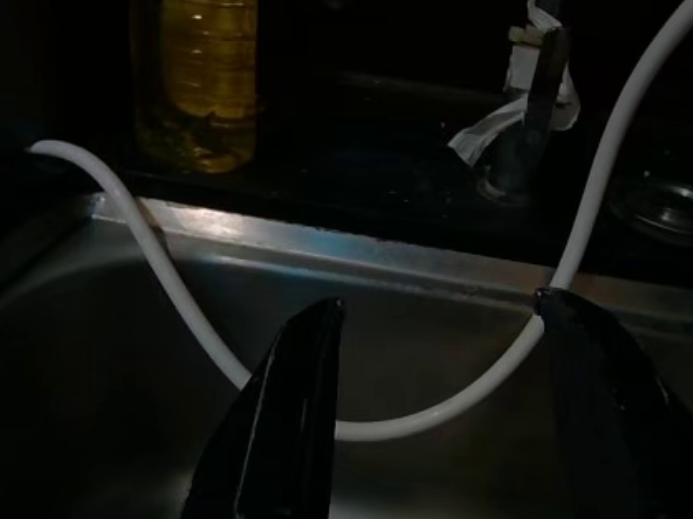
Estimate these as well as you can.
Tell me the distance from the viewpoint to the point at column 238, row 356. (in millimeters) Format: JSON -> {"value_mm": 420}
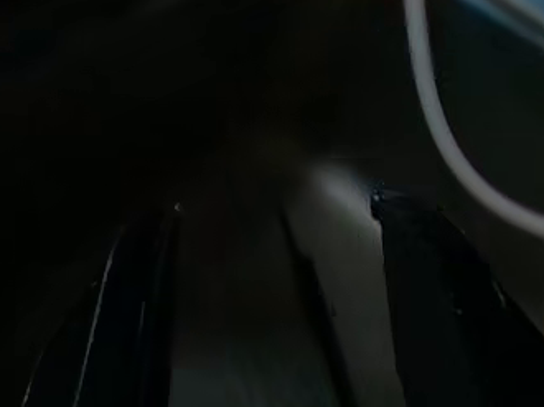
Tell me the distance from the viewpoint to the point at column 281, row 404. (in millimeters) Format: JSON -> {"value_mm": 420}
